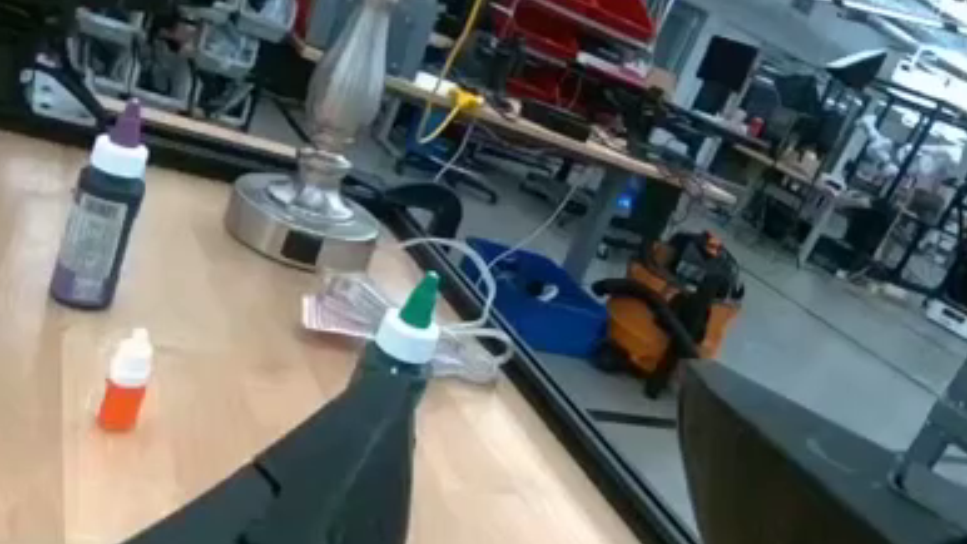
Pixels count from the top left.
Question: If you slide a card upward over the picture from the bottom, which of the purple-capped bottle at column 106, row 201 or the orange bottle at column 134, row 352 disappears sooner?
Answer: the orange bottle

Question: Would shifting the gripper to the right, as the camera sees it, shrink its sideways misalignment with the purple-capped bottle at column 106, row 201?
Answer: no

